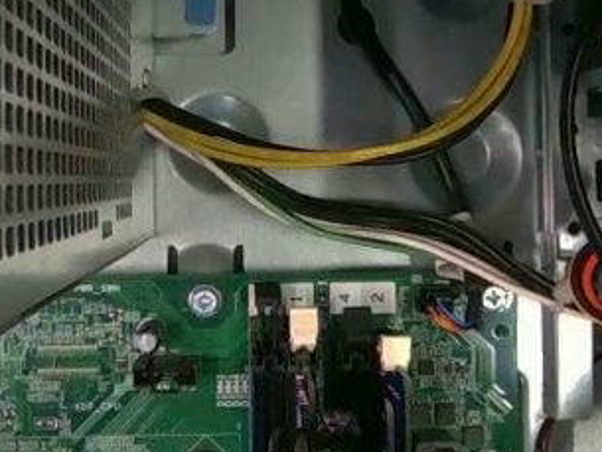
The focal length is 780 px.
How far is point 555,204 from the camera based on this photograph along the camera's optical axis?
8.27 inches

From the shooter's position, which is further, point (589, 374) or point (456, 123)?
point (589, 374)

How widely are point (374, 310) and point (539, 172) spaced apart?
5.9 cm

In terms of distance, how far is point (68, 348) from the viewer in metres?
0.197

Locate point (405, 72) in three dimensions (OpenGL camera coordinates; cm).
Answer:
(2.8, 4.2, -20.9)

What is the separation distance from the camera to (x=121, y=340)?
198 millimetres

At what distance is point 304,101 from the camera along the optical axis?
20.8cm

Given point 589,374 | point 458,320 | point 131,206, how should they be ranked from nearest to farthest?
point 131,206 < point 458,320 < point 589,374

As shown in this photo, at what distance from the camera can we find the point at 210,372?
0.200 metres

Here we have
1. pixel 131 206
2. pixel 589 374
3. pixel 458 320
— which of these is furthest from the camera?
pixel 589 374

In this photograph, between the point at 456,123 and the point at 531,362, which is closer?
the point at 456,123

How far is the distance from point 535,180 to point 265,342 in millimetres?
84

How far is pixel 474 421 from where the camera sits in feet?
0.673

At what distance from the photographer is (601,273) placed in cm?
17.9

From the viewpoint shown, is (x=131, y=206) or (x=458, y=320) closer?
(x=131, y=206)

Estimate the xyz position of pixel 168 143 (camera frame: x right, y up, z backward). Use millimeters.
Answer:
(-32, 20, -185)

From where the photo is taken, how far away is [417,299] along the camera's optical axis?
0.200 m

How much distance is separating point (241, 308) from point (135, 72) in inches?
2.58

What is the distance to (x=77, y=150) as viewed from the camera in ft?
0.372

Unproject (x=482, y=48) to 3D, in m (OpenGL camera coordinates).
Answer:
(0.049, 0.048, -0.211)

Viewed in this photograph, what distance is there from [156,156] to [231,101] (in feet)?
0.081

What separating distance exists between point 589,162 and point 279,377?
9.9 cm

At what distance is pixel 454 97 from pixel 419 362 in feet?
0.230
